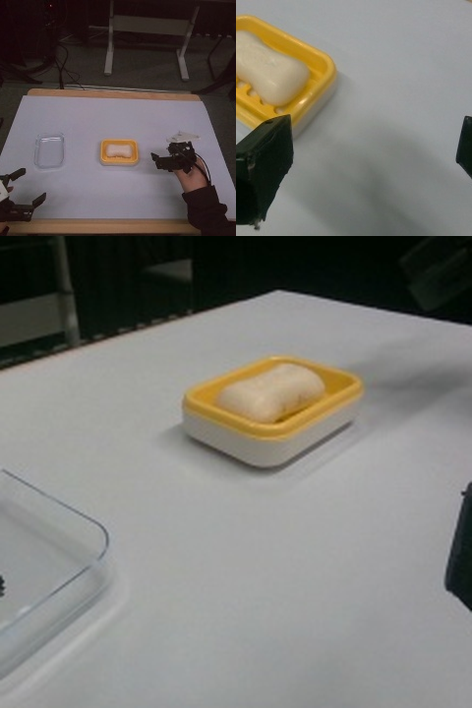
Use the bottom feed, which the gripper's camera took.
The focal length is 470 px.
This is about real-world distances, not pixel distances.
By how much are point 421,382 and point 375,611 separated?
0.310m

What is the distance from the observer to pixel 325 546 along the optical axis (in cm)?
27.4

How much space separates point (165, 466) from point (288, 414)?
105mm

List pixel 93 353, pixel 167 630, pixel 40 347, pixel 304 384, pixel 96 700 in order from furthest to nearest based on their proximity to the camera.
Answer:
pixel 40 347 → pixel 93 353 → pixel 304 384 → pixel 167 630 → pixel 96 700

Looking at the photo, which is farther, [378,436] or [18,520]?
[378,436]

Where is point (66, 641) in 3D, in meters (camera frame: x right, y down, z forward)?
(-0.079, 0.079, 0.209)

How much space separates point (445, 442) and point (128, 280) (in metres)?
2.161

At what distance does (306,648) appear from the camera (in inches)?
8.48

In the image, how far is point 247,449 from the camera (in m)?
0.324

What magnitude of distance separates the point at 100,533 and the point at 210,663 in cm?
8.7

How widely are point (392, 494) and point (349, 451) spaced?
58mm

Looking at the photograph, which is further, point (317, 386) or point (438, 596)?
point (317, 386)

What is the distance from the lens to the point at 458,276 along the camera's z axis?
35.9cm

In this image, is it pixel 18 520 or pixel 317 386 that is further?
pixel 317 386

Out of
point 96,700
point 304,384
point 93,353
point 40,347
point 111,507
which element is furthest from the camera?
point 40,347

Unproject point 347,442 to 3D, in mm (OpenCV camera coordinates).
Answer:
(84, -22, 376)

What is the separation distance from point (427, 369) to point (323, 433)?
0.707ft

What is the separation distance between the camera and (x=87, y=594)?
0.725 ft

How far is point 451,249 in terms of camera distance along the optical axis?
421 millimetres

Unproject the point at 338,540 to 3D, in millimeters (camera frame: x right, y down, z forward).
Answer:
(58, 39, 279)

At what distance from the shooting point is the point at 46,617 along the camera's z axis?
204 millimetres

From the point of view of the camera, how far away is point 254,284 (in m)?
1.324

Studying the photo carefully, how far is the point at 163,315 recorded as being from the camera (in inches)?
96.11
